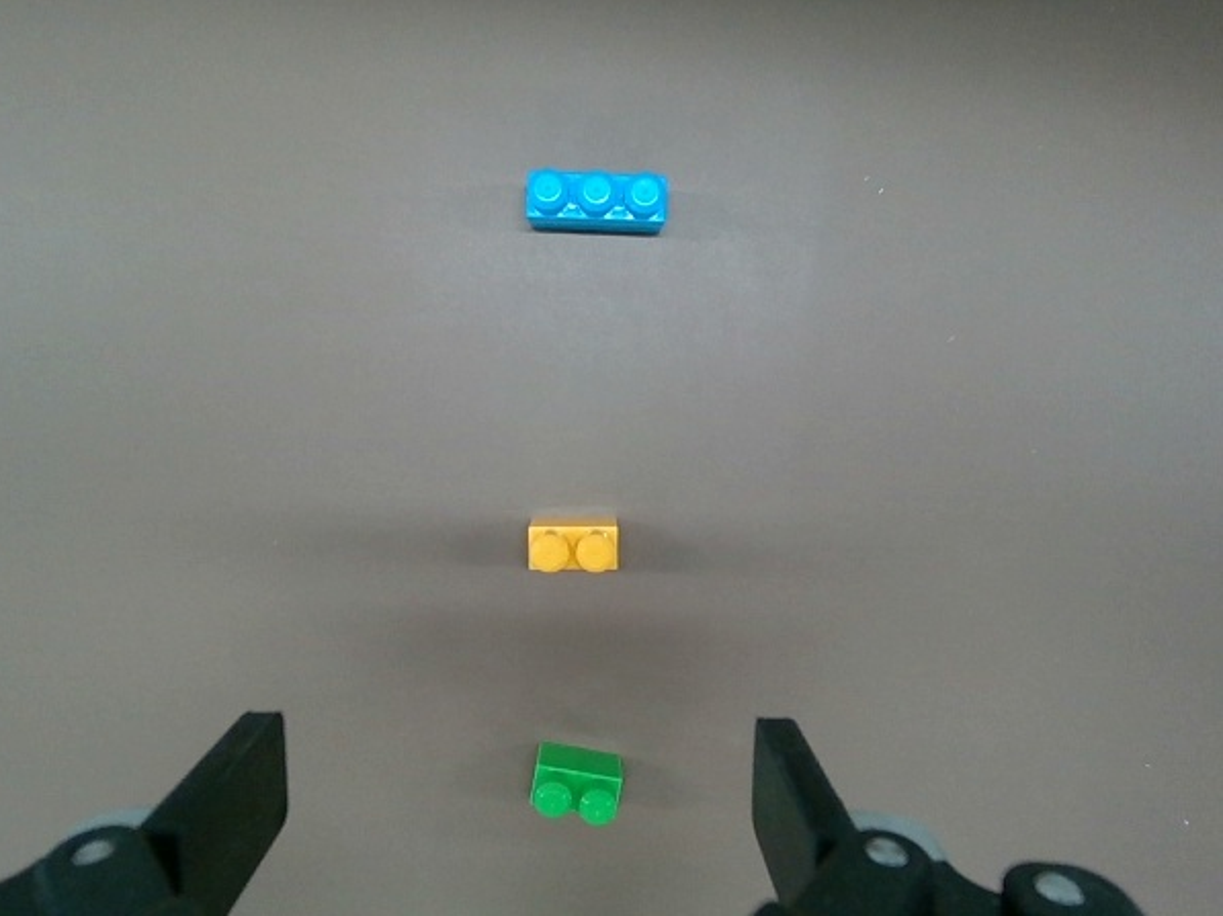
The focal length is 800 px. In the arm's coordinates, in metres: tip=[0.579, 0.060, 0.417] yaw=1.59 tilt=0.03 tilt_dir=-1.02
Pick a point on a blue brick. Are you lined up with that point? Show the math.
Blue brick: pixel (564, 199)
Going straight down, the gripper lands at: (574, 459)
Gap right in the image ≈ -0.003 m
Gap up in the image ≈ 0.179 m
Image right, in the arm's axes = (cos(yaw), sin(yaw)) = (cos(1.59), sin(1.59)) = (-0.019, 1.000)
Image up, in the arm's axes = (-sin(yaw), cos(yaw)) = (-1.000, -0.019)
Move = gap right · image right + gap up · image up = -0.003 · (-0.019, 1.000) + 0.179 · (-1.000, -0.019) = (-0.179, -0.006) m
Goal = tip + move = (0.579, 0.060) + (-0.179, -0.006) = (0.400, 0.054) m
Length of the move = √((-0.179)² + (-0.006)²) = 0.179 m
Lined up (within 0.02 m)? 0.179 ≥ 0.02, so no
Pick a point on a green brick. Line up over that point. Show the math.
Green brick: pixel (578, 781)
Going straight down, the gripper lands at: (574, 459)
Gap right in the image ≈ 0.001 m
Gap up in the image ≈ -0.224 m
Image right, in the arm's axes = (cos(yaw), sin(yaw)) = (cos(1.59), sin(1.59)) = (-0.019, 1.000)
Image up, in the arm's axes = (-sin(yaw), cos(yaw)) = (-1.000, -0.019)
Move = gap right · image right + gap up · image up = 0.001 · (-0.019, 1.000) + (-0.224) · (-1.000, -0.019) = (0.224, 0.005) m
Goal = tip + move = (0.579, 0.060) + (0.224, 0.005) = (0.803, 0.065) m
Length of the move = √(0.224² + 0.005²) = 0.224 m
Lined up before the move (within 0.02 m)? 0.224 ≥ 0.02, so no
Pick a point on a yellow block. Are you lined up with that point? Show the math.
Yellow block: pixel (560, 542)
Going straight down, the gripper lands at: (574, 459)
Gap right in the image ≈ -0.009 m
Gap up in the image ≈ -0.050 m
Image right, in the arm's axes = (cos(yaw), sin(yaw)) = (cos(1.59), sin(1.59)) = (-0.019, 1.000)
Image up, in the arm's axes = (-sin(yaw), cos(yaw)) = (-1.000, -0.019)
Move = gap right · image right + gap up · image up = -0.009 · (-0.019, 1.000) + (-0.050) · (-1.000, -0.019) = (0.050, -0.008) m
Goal = tip + move = (0.579, 0.060) + (0.050, -0.008) = (0.629, 0.052) m
Length of the move = √(0.050² + (-0.008)²) = 0.051 m
Lined up (within 0.02 m)? 0.051 ≥ 0.02, so no
